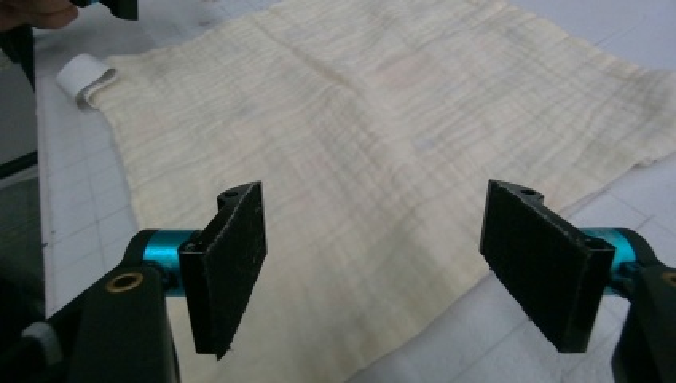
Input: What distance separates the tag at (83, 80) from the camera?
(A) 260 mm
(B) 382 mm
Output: (A) 260 mm
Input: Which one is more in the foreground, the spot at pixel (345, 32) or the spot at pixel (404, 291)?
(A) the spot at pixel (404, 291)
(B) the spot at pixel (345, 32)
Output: (A) the spot at pixel (404, 291)
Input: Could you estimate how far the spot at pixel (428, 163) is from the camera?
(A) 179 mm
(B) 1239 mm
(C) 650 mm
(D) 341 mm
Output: (A) 179 mm
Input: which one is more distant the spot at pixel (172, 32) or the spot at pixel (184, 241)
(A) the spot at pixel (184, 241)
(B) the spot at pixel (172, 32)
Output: (B) the spot at pixel (172, 32)
